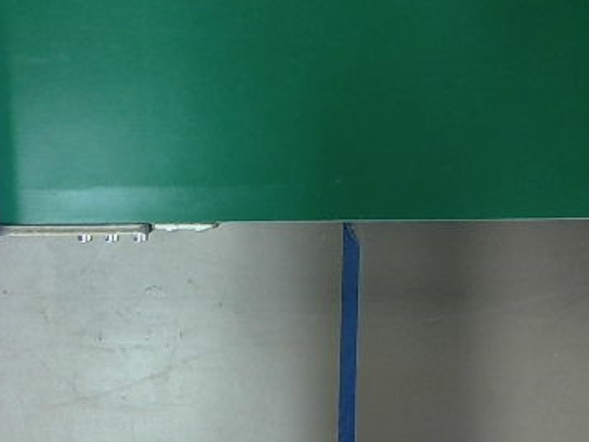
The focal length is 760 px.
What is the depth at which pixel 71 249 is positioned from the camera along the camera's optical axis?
0.45 metres

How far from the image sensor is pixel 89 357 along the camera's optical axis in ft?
1.51

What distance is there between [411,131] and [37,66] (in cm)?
18.8

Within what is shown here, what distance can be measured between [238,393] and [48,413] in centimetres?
11.7

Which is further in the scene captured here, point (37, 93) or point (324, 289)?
point (324, 289)

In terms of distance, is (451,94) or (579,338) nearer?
(451,94)

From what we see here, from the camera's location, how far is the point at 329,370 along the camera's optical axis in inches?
18.36

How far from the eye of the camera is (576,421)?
1.555 ft

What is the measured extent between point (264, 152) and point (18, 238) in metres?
0.17

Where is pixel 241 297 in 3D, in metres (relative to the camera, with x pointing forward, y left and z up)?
(0.460, 0.032, -0.046)

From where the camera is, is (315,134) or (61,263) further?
(61,263)

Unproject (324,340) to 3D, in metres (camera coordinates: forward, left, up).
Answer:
(0.464, -0.018, -0.073)

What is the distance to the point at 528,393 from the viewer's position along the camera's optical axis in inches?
18.54

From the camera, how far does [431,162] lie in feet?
1.26

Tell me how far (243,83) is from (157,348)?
0.18 metres

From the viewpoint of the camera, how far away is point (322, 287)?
461 millimetres

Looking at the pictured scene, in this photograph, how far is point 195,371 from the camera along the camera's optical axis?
18.28 inches

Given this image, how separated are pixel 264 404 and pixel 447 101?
0.21 meters

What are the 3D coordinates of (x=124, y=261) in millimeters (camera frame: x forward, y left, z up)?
(456, 102, -24)

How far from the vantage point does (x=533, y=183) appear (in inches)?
15.27

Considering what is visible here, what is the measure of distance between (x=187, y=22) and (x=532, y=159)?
0.604 feet
